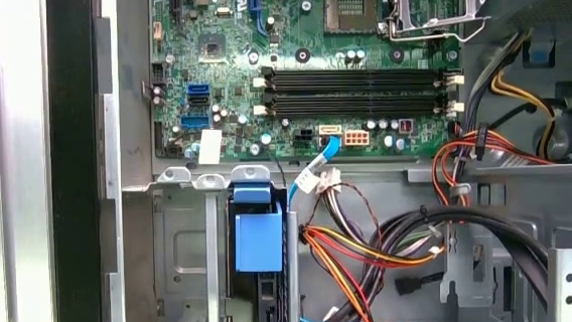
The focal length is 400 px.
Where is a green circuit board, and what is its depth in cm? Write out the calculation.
Pixel: (201, 46)
Opposite edges: (152, 53), (458, 53)
Size in the image = 458 − 152 = 306 px
Physical size ≈ 24.5 cm
Depth = focal length × physical size / size in the image = 400 × 24.5 / 306 = 32.0 cm
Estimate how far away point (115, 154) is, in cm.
17.0
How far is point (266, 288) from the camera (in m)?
0.189
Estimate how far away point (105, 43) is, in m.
0.168
